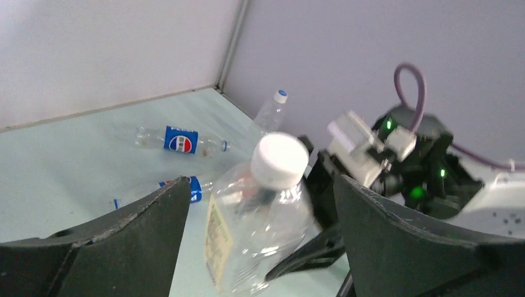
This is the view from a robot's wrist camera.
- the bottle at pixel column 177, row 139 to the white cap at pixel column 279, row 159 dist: 50.0 centimeters
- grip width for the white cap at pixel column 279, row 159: 3.9 centimeters
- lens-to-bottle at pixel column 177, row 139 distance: 63.7 centimeters
